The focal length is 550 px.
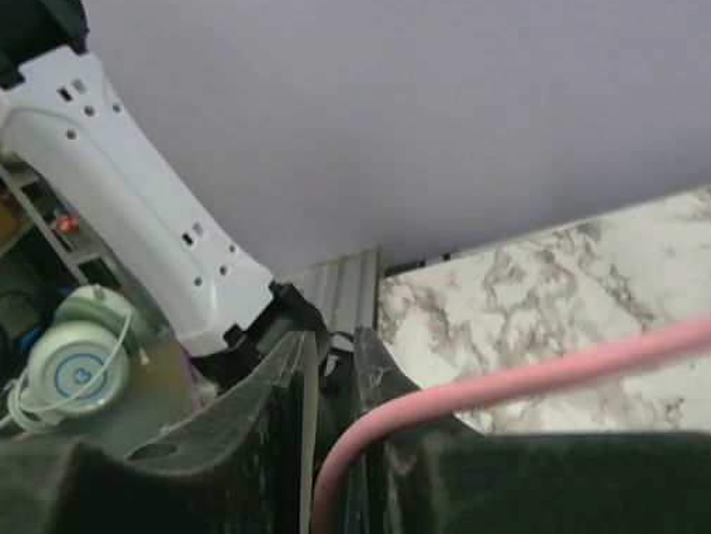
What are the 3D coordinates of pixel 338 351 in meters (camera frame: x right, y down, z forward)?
(-0.016, 0.079, 0.519)

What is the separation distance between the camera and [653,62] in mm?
537

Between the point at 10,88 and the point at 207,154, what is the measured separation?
340 millimetres

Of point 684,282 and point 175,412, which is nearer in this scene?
point 684,282

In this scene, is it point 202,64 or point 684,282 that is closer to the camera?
point 684,282

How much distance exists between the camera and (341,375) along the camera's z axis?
1.646 feet

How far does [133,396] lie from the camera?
2.036ft

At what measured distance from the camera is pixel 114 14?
0.542m

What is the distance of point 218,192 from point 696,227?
1.643 ft

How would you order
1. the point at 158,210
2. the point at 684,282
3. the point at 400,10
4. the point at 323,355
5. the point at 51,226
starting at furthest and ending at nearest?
the point at 51,226 → the point at 400,10 → the point at 684,282 → the point at 323,355 → the point at 158,210

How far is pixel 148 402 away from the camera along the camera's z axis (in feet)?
1.966

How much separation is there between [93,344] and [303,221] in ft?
0.890

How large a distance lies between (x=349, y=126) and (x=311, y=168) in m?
0.067

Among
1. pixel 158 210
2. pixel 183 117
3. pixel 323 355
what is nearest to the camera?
pixel 158 210

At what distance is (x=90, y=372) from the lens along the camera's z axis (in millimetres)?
590

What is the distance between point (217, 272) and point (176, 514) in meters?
0.310

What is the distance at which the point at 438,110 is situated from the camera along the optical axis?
1.903 feet

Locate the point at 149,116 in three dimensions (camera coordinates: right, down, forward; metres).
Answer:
(-0.226, -0.166, 0.605)

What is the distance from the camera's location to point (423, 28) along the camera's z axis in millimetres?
537

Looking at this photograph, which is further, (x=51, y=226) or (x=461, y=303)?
(x=51, y=226)

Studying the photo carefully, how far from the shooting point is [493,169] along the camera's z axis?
61.0 cm

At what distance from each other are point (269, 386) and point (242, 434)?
0.022 meters

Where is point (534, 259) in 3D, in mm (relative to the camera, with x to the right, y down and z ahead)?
(179, -7, 554)
